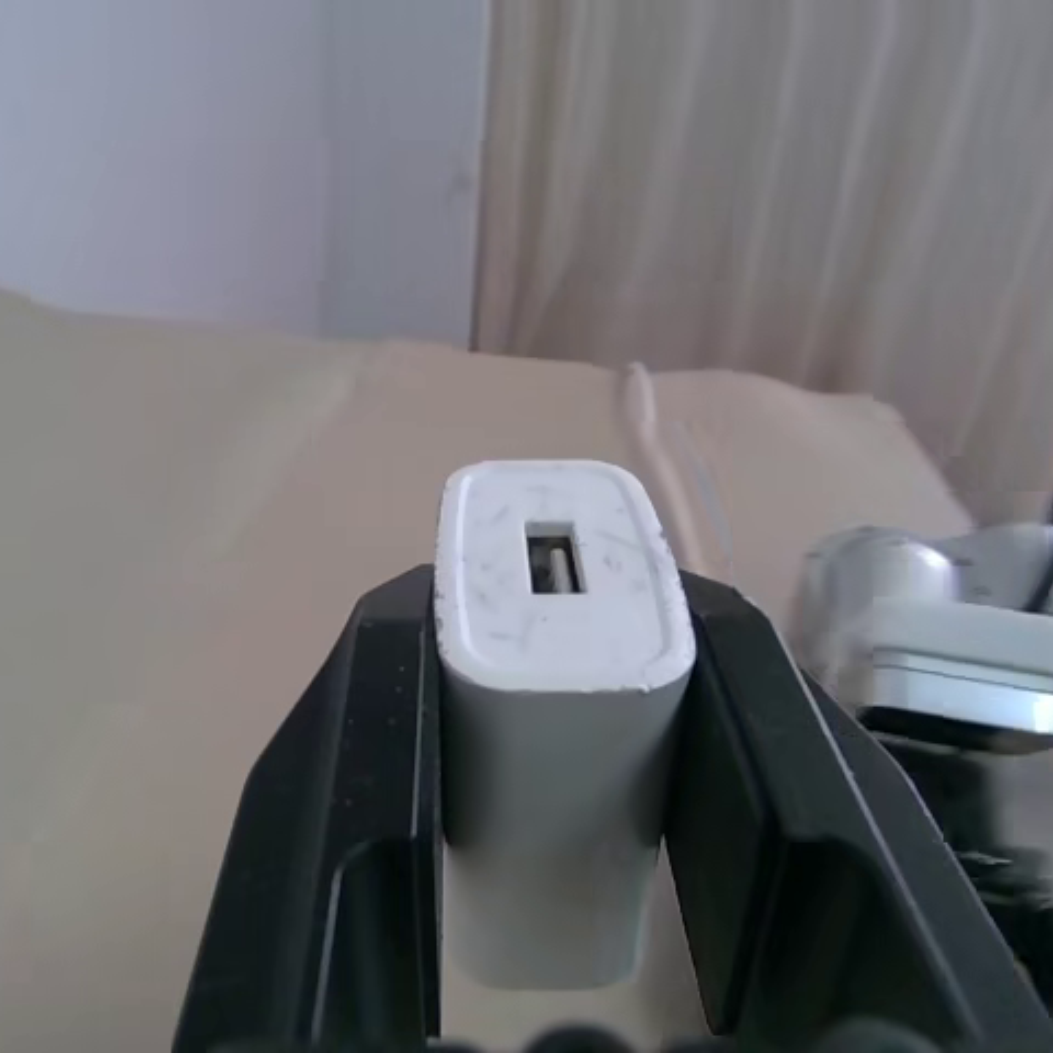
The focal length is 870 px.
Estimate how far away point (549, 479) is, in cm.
9.2
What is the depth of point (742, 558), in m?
0.483
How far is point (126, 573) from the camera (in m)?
0.429
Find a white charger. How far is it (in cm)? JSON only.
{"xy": [567, 641], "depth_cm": 7.2}
